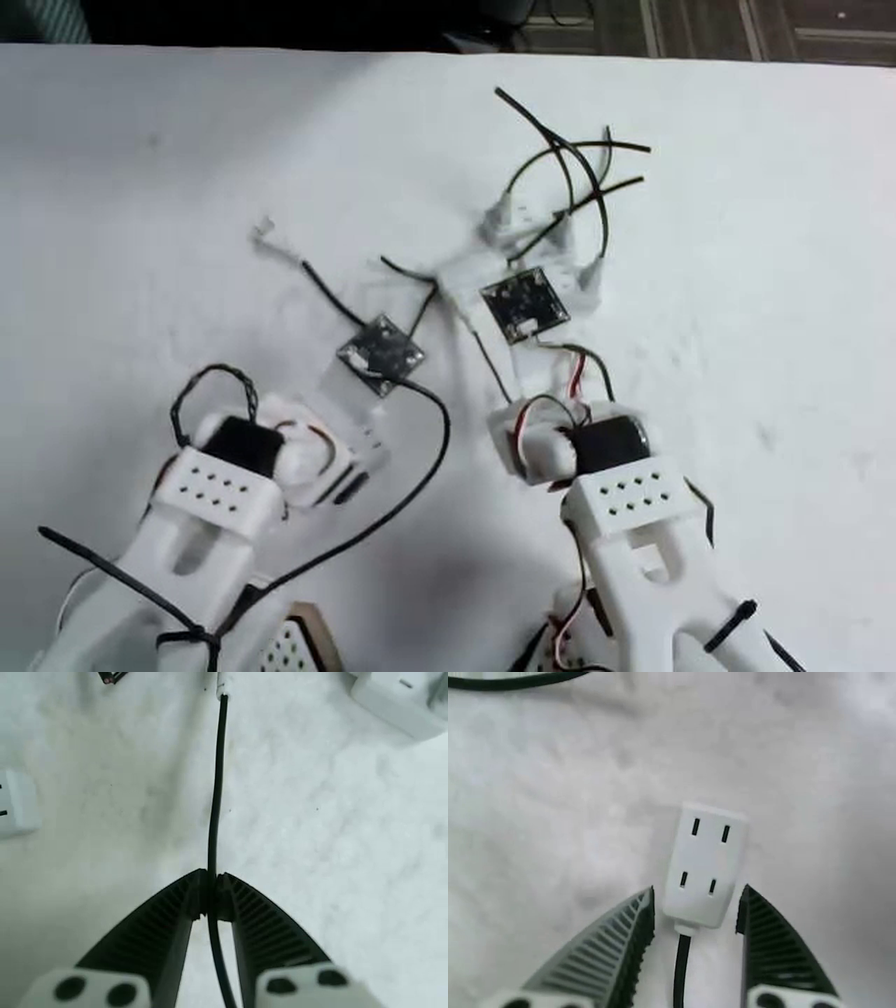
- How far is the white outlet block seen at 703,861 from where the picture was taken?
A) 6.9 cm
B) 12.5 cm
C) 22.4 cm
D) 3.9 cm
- B)
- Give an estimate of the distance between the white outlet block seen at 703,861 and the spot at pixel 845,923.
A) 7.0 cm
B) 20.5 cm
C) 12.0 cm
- A)
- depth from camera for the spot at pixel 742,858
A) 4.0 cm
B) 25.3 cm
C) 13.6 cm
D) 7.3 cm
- C)
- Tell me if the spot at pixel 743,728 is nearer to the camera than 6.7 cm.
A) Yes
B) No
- B)
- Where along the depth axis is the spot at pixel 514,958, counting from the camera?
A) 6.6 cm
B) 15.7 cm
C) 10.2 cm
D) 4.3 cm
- B)
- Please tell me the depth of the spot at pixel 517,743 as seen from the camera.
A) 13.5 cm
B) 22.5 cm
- A)
